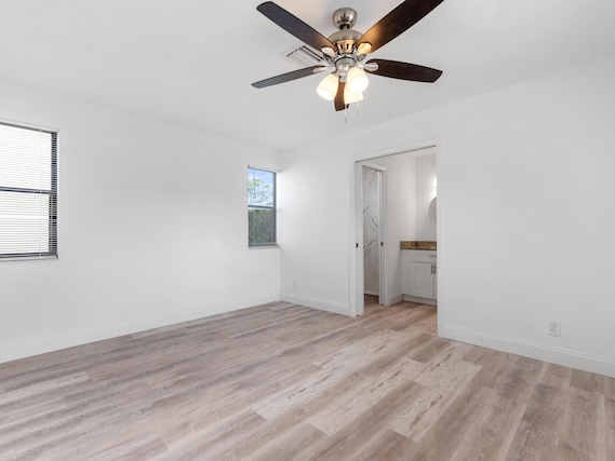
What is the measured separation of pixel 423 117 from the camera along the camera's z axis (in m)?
3.52

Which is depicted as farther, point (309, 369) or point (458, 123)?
point (458, 123)

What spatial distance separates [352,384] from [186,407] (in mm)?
1176

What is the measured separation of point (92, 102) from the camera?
3271mm

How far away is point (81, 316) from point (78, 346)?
286 millimetres

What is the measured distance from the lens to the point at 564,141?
2638 mm

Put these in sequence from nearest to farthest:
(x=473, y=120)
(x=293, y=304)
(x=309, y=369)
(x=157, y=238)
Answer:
1. (x=309, y=369)
2. (x=473, y=120)
3. (x=157, y=238)
4. (x=293, y=304)

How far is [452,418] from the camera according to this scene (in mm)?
1921

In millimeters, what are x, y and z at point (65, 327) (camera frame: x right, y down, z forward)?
(-2427, 977, 3157)

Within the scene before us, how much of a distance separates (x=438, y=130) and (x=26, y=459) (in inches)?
160

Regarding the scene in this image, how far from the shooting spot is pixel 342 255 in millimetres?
4386

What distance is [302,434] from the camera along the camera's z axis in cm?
178

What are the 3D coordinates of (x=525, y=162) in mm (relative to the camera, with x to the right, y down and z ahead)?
(1992, -620, 2829)

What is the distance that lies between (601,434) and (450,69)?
269 cm

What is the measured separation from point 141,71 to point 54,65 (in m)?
0.66

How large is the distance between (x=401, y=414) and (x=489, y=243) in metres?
1.91

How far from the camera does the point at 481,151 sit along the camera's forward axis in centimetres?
310

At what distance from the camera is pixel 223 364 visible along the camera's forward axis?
9.02ft

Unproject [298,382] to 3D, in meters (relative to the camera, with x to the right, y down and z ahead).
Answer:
(-0.06, 1.17, 2.40)

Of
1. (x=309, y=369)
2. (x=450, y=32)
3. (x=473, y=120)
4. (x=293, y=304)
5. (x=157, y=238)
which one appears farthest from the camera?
(x=293, y=304)

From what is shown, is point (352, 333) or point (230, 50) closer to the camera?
point (230, 50)

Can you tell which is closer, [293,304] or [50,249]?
[50,249]

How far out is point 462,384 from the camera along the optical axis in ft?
7.65
